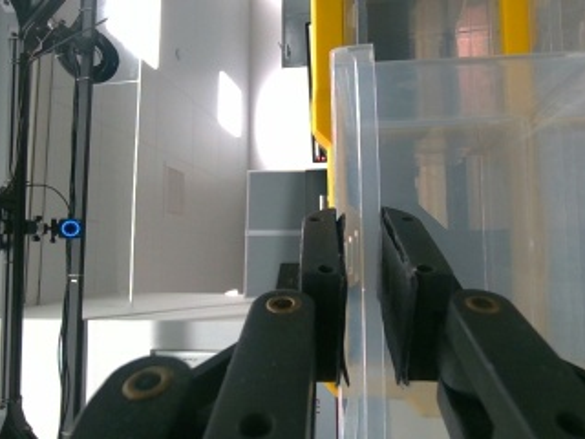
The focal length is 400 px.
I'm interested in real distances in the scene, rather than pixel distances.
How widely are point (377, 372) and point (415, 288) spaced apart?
0.97 inches

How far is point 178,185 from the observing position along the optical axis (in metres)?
2.790

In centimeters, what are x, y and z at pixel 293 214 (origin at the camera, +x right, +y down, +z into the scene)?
(0.8, -2.4, 204.7)

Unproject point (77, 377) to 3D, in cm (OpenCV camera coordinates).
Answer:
(-78.5, 58.0, 149.0)

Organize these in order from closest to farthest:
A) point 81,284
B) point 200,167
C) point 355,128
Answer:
point 355,128, point 81,284, point 200,167

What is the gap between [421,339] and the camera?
0.257 feet

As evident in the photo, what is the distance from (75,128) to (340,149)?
5.569 ft

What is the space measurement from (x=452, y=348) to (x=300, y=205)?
196.9cm

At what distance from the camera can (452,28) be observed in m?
0.212

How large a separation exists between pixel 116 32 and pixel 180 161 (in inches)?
34.83

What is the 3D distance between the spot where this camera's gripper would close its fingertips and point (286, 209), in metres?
1.948

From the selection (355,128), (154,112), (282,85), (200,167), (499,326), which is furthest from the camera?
(282,85)

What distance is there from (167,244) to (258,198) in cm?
87.5

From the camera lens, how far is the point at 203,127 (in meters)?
3.162

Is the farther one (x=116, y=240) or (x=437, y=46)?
(x=116, y=240)

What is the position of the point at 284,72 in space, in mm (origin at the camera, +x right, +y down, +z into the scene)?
(-74, -1414, 3803)

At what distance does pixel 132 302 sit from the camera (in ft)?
6.597

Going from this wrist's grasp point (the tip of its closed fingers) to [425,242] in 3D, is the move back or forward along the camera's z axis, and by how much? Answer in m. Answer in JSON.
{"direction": "back", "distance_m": 0.025}

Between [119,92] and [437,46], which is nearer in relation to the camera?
[437,46]

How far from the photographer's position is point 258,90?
3848 mm

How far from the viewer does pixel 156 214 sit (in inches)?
100.39

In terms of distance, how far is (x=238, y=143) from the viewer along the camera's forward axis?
3706 millimetres

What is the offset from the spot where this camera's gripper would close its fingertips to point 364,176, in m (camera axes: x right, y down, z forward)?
(-0.001, -0.016, -0.021)

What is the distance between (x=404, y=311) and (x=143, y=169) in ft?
8.483

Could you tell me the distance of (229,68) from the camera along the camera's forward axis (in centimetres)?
361.0

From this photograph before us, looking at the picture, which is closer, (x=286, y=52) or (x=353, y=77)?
(x=353, y=77)

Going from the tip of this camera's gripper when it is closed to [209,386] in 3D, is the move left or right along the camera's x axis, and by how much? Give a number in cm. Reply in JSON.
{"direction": "left", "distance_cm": 3.1}
